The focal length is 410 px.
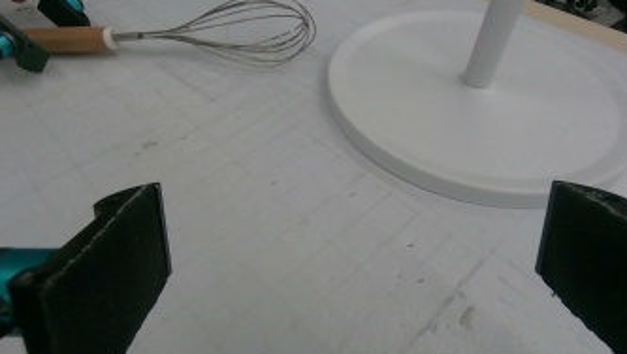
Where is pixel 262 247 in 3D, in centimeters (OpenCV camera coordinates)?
(-2.5, 3.5, 20.0)

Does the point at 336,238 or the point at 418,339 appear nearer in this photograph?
the point at 418,339

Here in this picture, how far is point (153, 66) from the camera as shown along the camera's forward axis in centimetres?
30.6

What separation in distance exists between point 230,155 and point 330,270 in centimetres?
9.5

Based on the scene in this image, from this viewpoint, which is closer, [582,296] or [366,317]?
[582,296]

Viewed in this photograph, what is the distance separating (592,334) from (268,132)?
194 mm

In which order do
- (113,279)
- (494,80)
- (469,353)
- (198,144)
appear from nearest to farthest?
(113,279) → (469,353) → (198,144) → (494,80)

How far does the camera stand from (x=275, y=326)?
0.567ft

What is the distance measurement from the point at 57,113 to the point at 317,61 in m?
0.185

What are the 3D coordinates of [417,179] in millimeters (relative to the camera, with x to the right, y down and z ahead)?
(57, 2, 228)

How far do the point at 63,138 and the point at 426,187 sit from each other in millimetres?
220

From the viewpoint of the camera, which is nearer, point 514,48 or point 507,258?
point 507,258

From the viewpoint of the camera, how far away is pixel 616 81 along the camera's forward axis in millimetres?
289

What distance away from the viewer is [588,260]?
8.1 cm

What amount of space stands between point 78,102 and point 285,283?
19.8 centimetres

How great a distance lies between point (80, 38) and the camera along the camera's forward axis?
300 millimetres

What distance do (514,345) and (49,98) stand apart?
312 millimetres

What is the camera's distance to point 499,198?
0.709ft

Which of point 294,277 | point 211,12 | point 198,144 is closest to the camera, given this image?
point 294,277

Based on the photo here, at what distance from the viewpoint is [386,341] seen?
0.557ft

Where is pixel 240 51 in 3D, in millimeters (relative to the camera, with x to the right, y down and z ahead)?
(-58, -99, 324)

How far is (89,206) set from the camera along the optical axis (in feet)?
0.705

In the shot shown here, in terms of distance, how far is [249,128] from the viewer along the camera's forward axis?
26.0 centimetres
